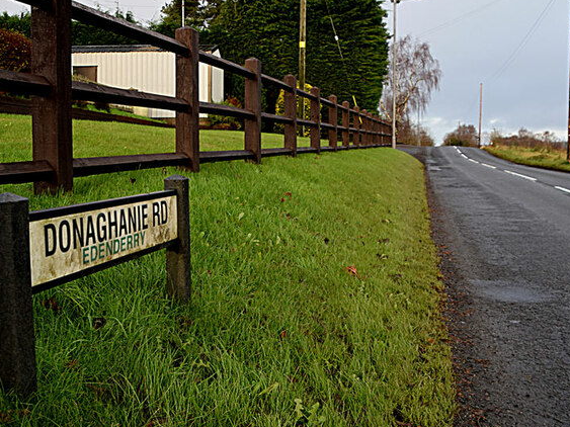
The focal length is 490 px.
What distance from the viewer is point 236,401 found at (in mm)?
2088

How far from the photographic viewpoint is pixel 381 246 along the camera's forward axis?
16.3ft

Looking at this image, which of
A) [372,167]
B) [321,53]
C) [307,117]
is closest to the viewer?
[372,167]

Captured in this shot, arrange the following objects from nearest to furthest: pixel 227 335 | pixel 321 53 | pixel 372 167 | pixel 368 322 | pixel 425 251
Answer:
pixel 227 335 → pixel 368 322 → pixel 425 251 → pixel 372 167 → pixel 321 53

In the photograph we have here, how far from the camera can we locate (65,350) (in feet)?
6.87

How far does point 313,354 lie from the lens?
8.48ft

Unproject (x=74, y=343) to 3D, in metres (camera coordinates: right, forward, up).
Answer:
(-0.89, 2.17, -0.55)

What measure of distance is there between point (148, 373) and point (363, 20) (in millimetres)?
35215

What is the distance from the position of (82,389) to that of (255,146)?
208 inches

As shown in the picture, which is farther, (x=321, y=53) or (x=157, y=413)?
(x=321, y=53)

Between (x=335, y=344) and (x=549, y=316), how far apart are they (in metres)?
2.05

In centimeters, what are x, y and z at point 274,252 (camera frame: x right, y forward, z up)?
(-7, 374, -29)

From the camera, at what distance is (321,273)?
11.9 ft

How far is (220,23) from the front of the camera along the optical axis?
38.5m

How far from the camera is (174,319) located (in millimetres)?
2568

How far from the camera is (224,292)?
2912 mm

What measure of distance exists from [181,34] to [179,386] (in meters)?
4.09

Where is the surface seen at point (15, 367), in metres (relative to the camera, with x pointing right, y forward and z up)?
(-0.92, 1.77, -0.53)

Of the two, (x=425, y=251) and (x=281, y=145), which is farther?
(x=281, y=145)

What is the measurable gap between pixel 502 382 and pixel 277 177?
384 cm

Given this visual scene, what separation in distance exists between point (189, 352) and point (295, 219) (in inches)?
97.1

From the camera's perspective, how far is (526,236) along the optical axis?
6.69 meters

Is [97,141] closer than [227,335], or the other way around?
[227,335]
